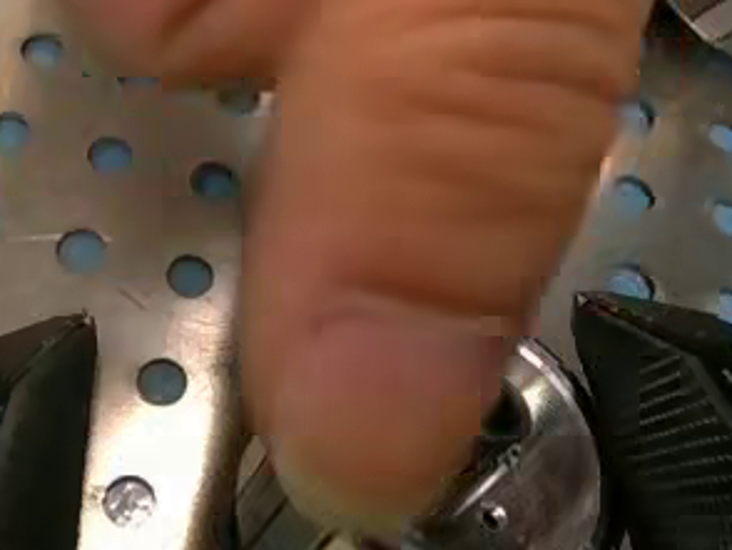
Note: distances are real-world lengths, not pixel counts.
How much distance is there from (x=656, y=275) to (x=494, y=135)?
0.295ft

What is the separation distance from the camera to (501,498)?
0.10 meters

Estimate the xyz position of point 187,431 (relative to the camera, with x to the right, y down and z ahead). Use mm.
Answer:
(-22, 19, 118)

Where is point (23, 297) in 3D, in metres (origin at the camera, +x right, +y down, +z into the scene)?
(-0.045, 0.003, 0.124)

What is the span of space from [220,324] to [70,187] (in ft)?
0.10

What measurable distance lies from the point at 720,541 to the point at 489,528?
0.078 ft

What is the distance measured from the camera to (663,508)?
0.09m

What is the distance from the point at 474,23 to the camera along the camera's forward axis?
0.198 feet

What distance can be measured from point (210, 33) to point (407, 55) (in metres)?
0.03

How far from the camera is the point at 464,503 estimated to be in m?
0.10

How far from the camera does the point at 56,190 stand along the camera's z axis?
132 millimetres

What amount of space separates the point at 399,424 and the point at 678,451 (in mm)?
31

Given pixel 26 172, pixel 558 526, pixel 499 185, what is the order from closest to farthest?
pixel 499 185
pixel 558 526
pixel 26 172

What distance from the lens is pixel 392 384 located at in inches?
2.61

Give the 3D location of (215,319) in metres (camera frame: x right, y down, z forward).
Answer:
(-0.020, 0.006, 0.127)

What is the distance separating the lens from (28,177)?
132 millimetres

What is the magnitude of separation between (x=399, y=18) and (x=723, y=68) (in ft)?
0.40

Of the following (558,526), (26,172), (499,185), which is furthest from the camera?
(26,172)

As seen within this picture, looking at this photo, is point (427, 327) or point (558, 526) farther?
point (558, 526)

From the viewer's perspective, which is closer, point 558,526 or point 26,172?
point 558,526

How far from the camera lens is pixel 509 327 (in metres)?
0.07

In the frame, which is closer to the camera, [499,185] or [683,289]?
[499,185]

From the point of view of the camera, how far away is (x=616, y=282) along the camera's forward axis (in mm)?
143
